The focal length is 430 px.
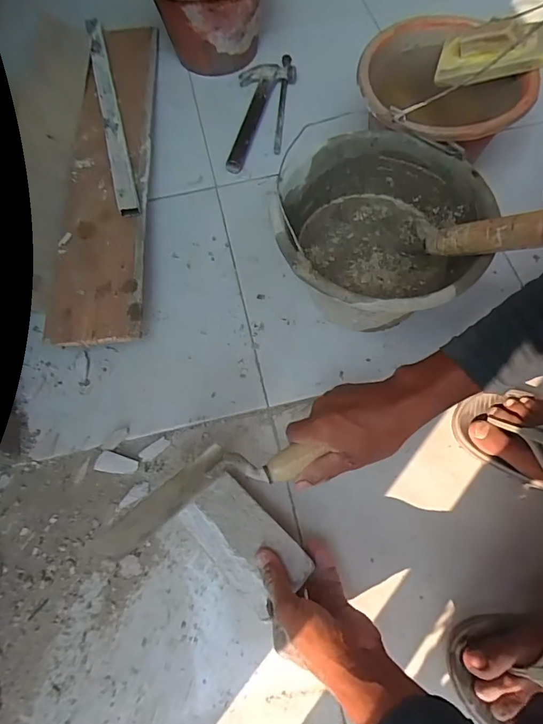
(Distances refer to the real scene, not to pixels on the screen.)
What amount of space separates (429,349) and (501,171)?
45.1 centimetres

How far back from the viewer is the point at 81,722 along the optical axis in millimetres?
439

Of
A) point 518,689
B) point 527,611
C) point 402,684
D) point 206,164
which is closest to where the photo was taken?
point 402,684

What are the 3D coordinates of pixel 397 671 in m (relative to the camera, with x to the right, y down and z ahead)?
(0.102, 0.250, 0.347)

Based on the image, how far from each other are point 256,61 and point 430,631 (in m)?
0.952

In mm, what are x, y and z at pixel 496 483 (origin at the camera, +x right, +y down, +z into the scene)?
(271, 147, 519)

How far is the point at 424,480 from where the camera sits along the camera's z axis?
526 mm

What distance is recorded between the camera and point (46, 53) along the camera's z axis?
30.02 inches

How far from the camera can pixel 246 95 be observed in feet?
2.709

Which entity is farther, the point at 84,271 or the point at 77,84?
the point at 77,84

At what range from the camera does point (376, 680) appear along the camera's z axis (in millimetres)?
335

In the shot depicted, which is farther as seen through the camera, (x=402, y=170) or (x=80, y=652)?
(x=402, y=170)

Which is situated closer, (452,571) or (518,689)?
(518,689)

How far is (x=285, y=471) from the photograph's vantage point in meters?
0.423

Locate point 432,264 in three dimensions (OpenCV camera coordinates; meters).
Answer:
(0.205, -0.124, 0.550)

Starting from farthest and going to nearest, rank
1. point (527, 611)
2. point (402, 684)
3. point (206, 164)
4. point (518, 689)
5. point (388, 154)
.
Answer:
point (206, 164), point (388, 154), point (527, 611), point (518, 689), point (402, 684)

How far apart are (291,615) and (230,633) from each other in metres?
0.132

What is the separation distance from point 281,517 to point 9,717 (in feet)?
1.121

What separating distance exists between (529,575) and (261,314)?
453 millimetres

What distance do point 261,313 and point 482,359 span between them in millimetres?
322

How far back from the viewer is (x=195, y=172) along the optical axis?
0.737 m

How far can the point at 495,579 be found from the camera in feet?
1.577

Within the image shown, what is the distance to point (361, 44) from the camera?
108.4 cm
